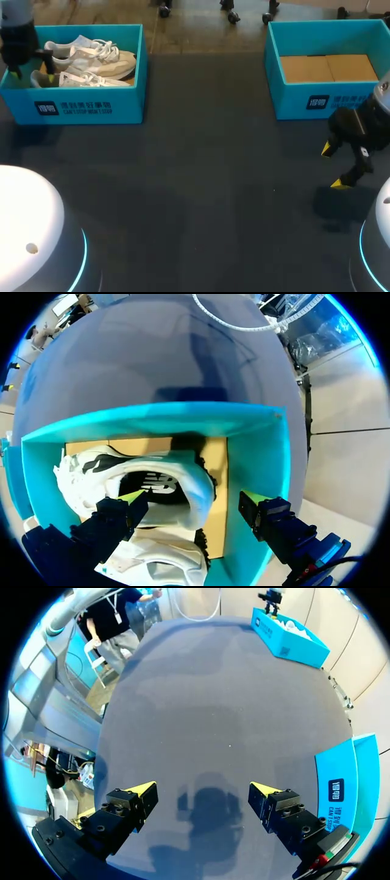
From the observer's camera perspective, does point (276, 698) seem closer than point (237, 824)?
No

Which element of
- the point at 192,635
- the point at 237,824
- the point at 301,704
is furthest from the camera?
the point at 192,635

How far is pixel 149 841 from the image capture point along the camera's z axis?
0.21 meters

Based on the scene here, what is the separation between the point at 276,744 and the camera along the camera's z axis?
10.85 inches

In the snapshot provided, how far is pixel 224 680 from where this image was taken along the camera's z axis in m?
0.35

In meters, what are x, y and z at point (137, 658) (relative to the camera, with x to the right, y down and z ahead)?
(-0.298, -0.359, 0.440)

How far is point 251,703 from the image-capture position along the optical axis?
0.32 meters

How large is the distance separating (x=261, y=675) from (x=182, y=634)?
1.496 ft

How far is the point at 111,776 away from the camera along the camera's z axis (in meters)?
0.27

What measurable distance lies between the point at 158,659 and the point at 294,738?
539 millimetres

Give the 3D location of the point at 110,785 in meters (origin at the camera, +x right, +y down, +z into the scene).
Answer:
(-0.255, 0.130, 0.264)

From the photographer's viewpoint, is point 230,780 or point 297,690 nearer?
point 230,780

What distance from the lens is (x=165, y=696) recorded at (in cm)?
34.2

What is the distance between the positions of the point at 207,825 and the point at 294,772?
9.46 inches

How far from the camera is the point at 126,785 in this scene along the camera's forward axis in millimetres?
264

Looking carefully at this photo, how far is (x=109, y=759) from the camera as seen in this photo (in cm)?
28.8

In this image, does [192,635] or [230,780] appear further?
[192,635]

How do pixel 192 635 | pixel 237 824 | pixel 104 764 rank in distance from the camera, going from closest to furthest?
pixel 237 824, pixel 104 764, pixel 192 635

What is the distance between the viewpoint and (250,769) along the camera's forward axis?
262 mm

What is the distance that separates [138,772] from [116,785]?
8.5 centimetres

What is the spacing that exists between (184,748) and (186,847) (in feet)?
0.77

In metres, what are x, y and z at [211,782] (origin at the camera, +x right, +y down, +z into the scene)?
(0.017, 0.094, 0.259)

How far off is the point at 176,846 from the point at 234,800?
0.17m
